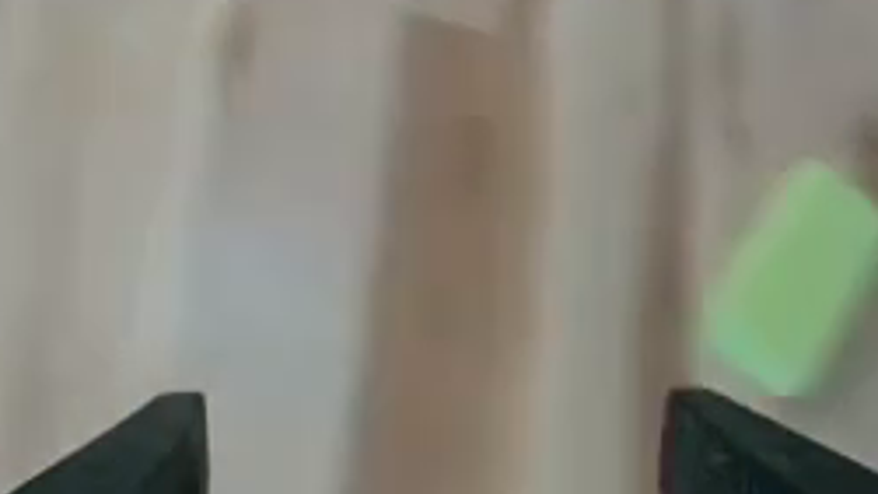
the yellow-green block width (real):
0.037m
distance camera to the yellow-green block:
0.307m
